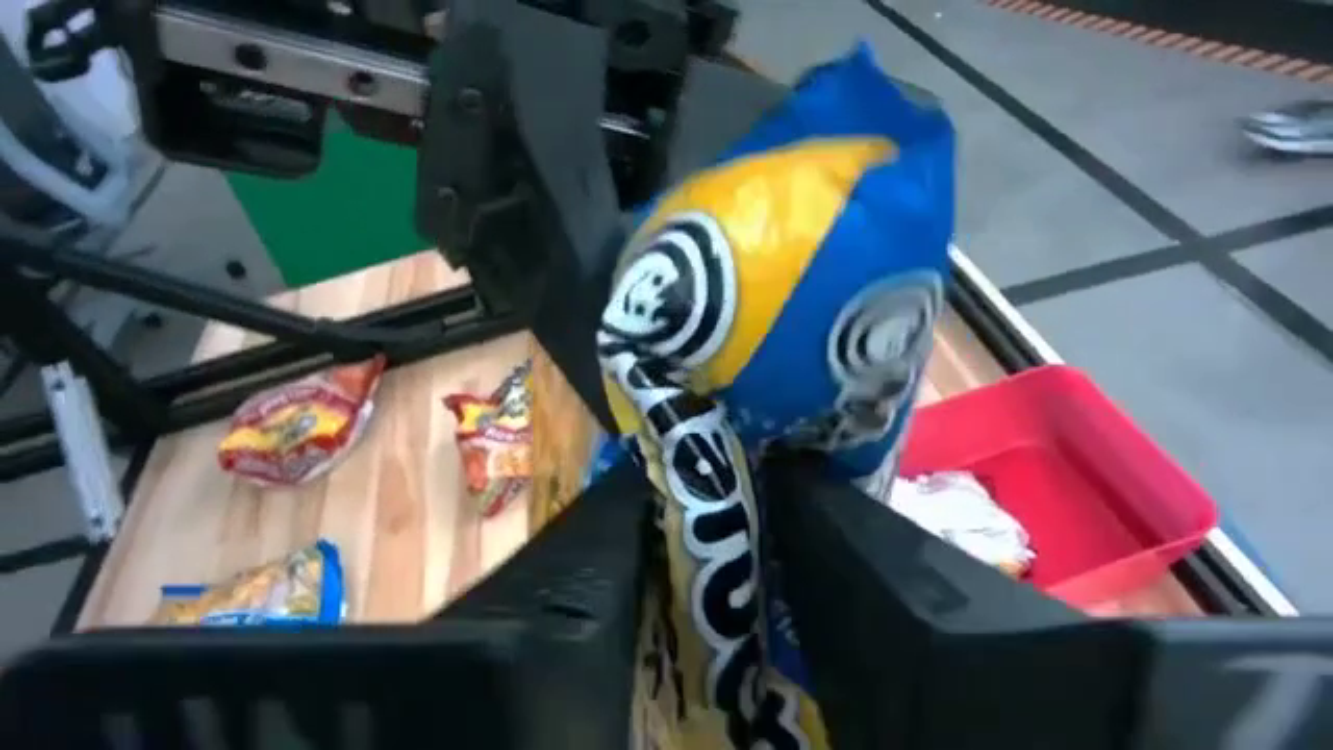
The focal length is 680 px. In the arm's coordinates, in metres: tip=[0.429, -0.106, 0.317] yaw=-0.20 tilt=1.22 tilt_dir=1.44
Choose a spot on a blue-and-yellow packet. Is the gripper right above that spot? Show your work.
Blue-and-yellow packet: at (784, 263)
Where the gripper would land: (728, 489)
Error right in the picture ~ 0.012 m
Error up in the picture ~ -0.002 m
Picture right, in the arm's axes = (cos(yaw), sin(yaw)) = (cos(-0.20), sin(-0.20)) = (0.980, -0.199)
Picture up, in the arm's axes = (-sin(yaw), cos(yaw)) = (0.199, 0.980)
Move = error right * picture right + error up * picture up = 0.012 * (0.980, -0.199) + (-0.002) * (0.199, 0.980) = (0.011, -0.004) m
Goal = tip + move = (0.429, -0.106) + (0.011, -0.004) = (0.440, -0.110) m
Length of the move = sqrt(0.011**2 + (-0.004)**2) = 0.012 m
Lined up (within 0.02 m)? 0.012 < 0.02, so yes
